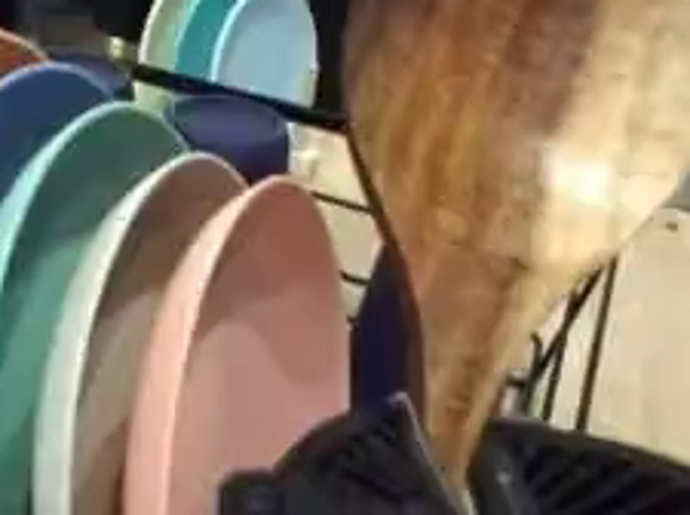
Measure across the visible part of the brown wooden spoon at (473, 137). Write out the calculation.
Physical span: about 6.3 cm
Edges: (348, 51), (628, 244)
Span in the image = sqrt((628 - 348)^2 + (244 - 51)^2) = 340 px
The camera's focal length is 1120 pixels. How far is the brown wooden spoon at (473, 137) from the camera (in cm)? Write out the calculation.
Distance from the camera = focal length * physical span / span in the image = 1120 * 6.3 / 340 = 20.8 cm
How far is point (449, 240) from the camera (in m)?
0.21
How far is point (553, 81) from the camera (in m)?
0.21
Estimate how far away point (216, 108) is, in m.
0.48
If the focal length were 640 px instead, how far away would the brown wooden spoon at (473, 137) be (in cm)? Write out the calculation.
Distance from the camera = focal length * physical span / span in the image = 640 * 6.3 / 340 = 11.9 cm
